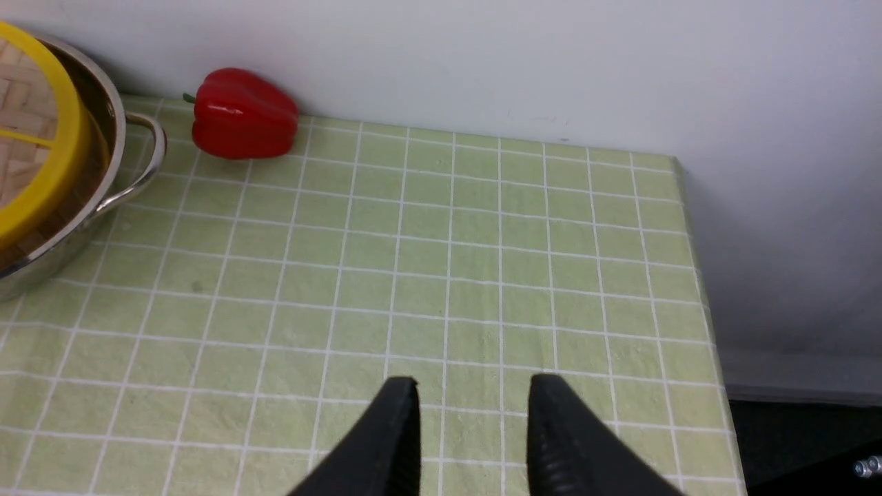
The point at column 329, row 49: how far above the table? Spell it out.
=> three inches
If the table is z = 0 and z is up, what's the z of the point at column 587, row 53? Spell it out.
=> five inches
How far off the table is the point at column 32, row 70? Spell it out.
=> four inches
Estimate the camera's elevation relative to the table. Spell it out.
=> nineteen inches
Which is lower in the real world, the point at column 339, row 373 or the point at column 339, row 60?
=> the point at column 339, row 373
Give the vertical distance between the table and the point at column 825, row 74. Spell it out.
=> five inches
